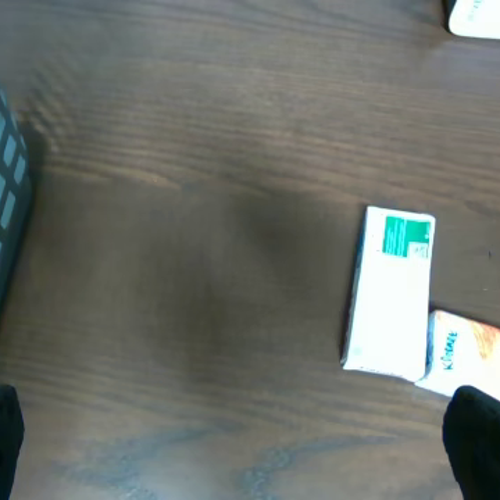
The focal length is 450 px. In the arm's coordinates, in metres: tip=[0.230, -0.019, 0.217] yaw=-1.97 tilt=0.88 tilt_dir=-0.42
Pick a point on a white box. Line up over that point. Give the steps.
White box: pixel (390, 284)
Spot straight below the gripper: (218, 440)
Error right in the picture ≈ 0.120 m
Error up in the picture ≈ 0.103 m
Picture right, in the arm's axes = (cos(yaw), sin(yaw)) = (cos(-1.97), sin(-1.97)) = (-0.389, -0.921)
Picture up, in the arm's axes = (-sin(yaw), cos(yaw)) = (0.921, -0.389)
Move = error right * picture right + error up * picture up = 0.120 * (-0.389, -0.921) + 0.103 * (0.921, -0.389) = (0.048, -0.151) m
Goal = tip + move = (0.230, -0.019) + (0.048, -0.151) = (0.278, -0.170) m
Length of the move = sqrt(0.048^2 + (-0.151)^2) = 0.158 m
Lined up already (within 0.02 m)? 0.158 >= 0.02, so no
